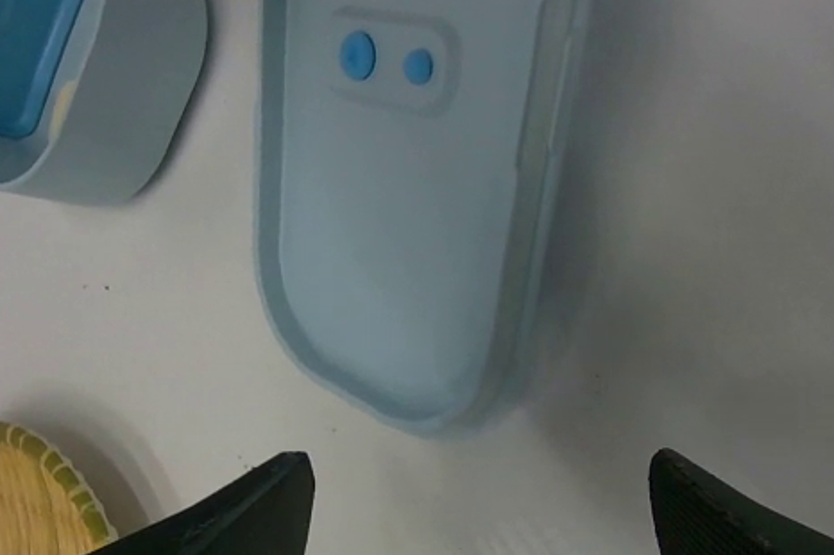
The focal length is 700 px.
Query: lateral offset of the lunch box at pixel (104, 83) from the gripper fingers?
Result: left by 11.5 cm
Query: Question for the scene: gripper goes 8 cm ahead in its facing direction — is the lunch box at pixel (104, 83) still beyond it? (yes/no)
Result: yes
